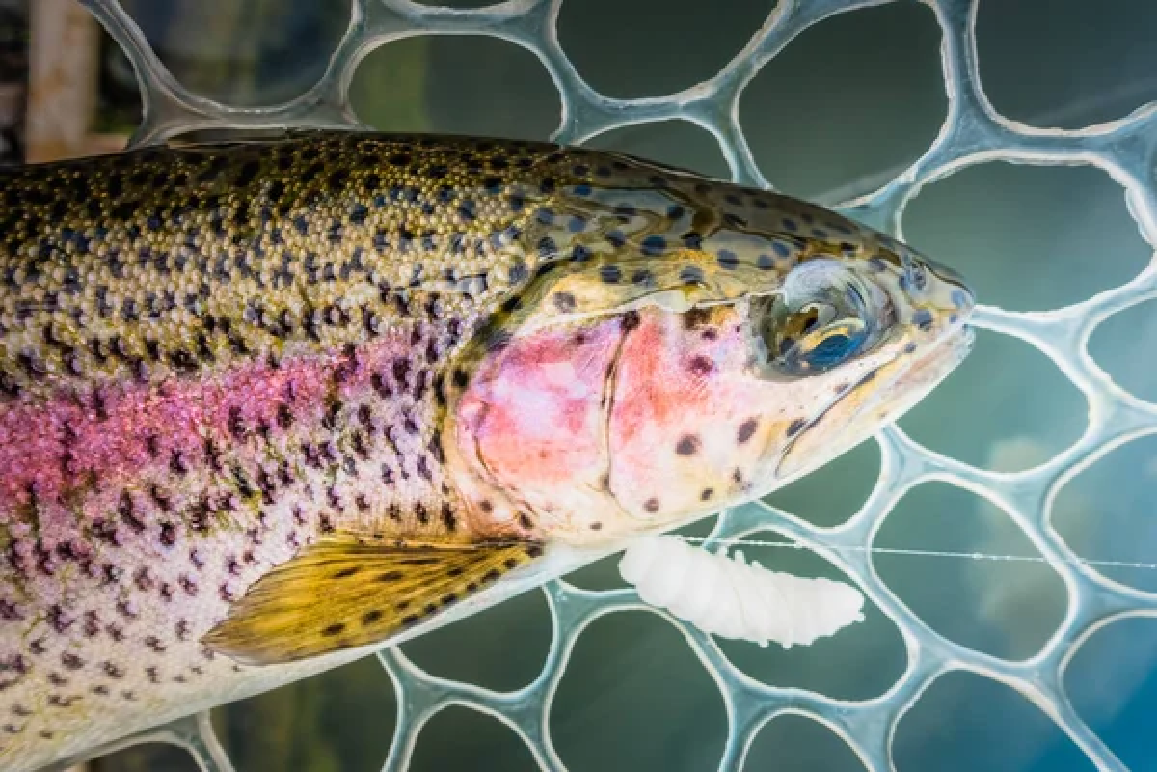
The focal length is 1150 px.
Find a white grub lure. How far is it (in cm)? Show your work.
Location: (737, 593)
Edge pixels: (619, 564), (862, 620)
Span in pixels = sqrt((862 - 619)^2 + (620 - 564)^2) = 249 px
Physical span: about 3.7 cm
Distance = focal length * physical span / span in pixels = 1150 * 3.7 / 249 = 17.1 cm
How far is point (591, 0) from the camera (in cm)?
19.1
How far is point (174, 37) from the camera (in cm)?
19.8
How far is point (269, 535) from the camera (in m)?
0.141
